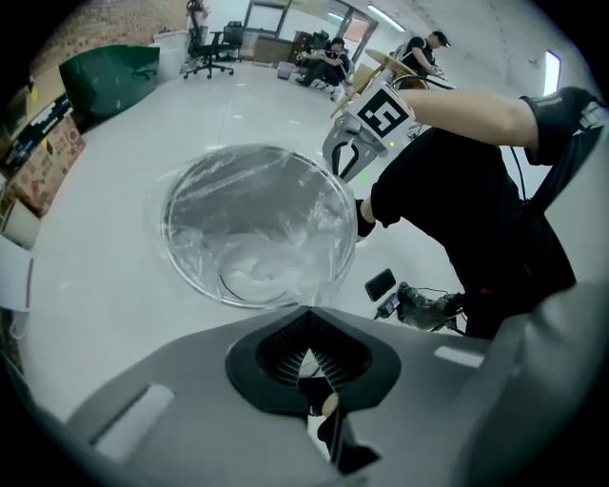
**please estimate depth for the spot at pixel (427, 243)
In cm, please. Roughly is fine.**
79 centimetres.

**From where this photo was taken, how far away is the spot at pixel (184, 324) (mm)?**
277 millimetres.

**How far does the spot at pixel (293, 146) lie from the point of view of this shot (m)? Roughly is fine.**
0.73 metres.

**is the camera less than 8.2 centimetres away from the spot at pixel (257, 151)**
No.

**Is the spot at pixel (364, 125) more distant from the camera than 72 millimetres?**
Yes.

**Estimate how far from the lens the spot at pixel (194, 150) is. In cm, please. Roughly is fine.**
50 centimetres.

